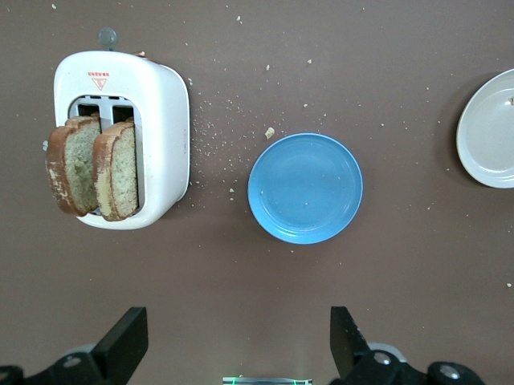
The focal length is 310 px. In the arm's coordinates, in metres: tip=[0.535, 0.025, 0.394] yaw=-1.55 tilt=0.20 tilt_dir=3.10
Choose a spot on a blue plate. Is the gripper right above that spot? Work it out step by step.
Blue plate: at (306, 180)
Spot straight below the gripper: (256, 168)
Offset right in the picture ≈ 0.087 m
Offset up in the picture ≈ -0.026 m
Picture right, in the arm's axes = (cos(yaw), sin(yaw)) = (cos(-1.55), sin(-1.55)) = (0.021, -1.000)
Picture up, in the arm's axes = (-sin(yaw), cos(yaw)) = (1.000, 0.021)
Move = offset right * picture right + offset up * picture up = 0.087 * (0.021, -1.000) + (-0.026) * (1.000, 0.021) = (-0.024, -0.088) m
Target = tip + move = (0.535, 0.025) + (-0.024, -0.088) = (0.511, -0.063) m
Length of the move = sqrt((-0.024)^2 + (-0.088)^2) = 0.091 m
Lined up (within 0.02 m)? 0.091 >= 0.02, so no
